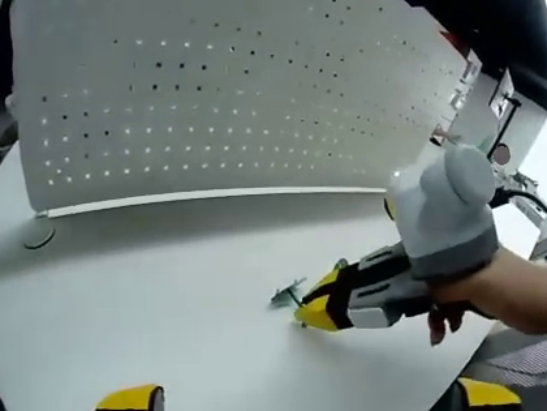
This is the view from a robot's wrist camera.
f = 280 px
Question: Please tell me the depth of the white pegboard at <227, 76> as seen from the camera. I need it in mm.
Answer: 298

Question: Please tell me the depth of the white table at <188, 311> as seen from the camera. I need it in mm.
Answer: 232

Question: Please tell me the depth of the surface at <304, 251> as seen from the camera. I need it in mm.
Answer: 345

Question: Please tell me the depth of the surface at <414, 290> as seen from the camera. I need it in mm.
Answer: 158

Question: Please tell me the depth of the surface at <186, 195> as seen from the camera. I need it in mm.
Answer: 370

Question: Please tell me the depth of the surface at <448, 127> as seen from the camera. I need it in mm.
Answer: 4012

